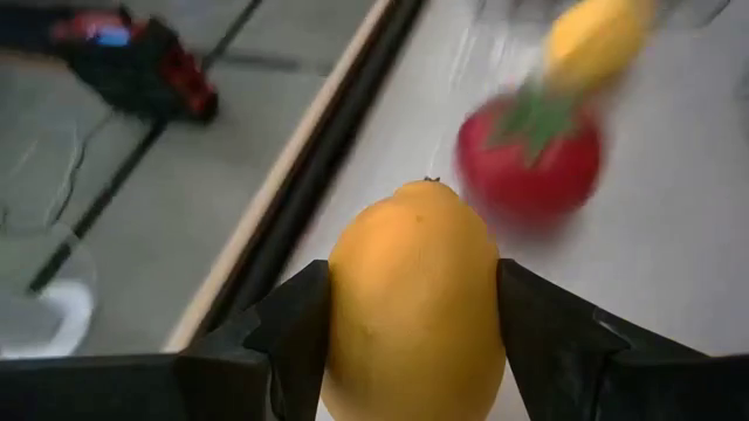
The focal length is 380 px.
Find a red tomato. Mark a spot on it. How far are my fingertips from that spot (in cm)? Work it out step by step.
Where the fingertips would meet: pixel (413, 280), depth ≈ 11.0 cm
Red tomato: pixel (529, 192), depth ≈ 15.7 cm
Forward = object depth - fingertip depth = 15.7 - 11.0 = 4.7 cm
Right of the fingertips ≈ 5.3 cm
Down from the fingertips ≈ -2.8 cm
Total distance = √(forward² + right² + down²) = √(4.7² + 5.3² + (-2.8)²) = 7.6 cm
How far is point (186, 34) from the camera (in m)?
1.904
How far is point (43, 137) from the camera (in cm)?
171.1
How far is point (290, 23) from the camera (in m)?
1.781
